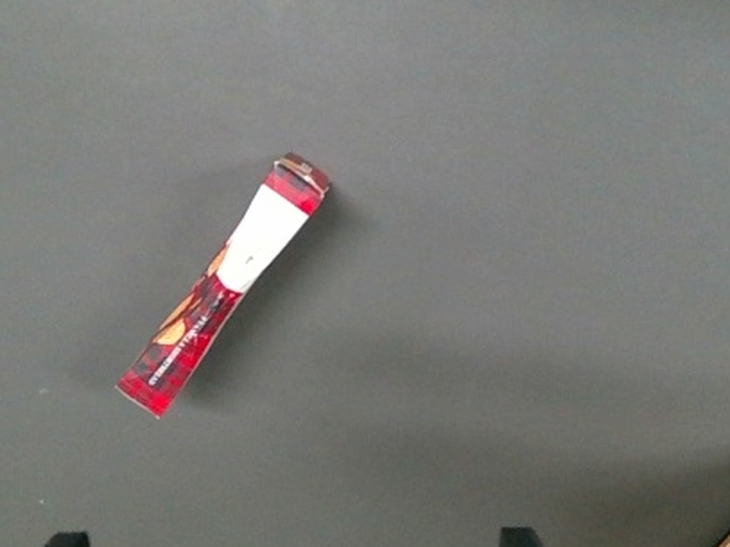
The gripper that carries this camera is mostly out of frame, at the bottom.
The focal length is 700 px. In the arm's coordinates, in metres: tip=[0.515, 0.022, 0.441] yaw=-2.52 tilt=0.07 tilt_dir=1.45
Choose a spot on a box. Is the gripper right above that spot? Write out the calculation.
Box: at (226, 282)
Spot straight below the gripper: (349, 264)
Error right in the image ≈ -0.082 m
Error up in the image ≈ 0.004 m
Image right, in the arm's axes = (cos(yaw), sin(yaw)) = (cos(-2.52), sin(-2.52)) = (-0.813, -0.582)
Image up, in the arm's axes = (-sin(yaw), cos(yaw)) = (0.582, -0.813)
Move = error right × image right + error up × image up = -0.082 × (-0.813, -0.582) + 0.004 × (0.582, -0.813) = (0.069, 0.044) m
New position = tip + move = (0.515, 0.022) + (0.069, 0.044) = (0.584, 0.066) m
Length of the move = √(0.069² + 0.044²) = 0.082 m
Lined up (within 0.02 m)? 0.082 ≥ 0.02, so no
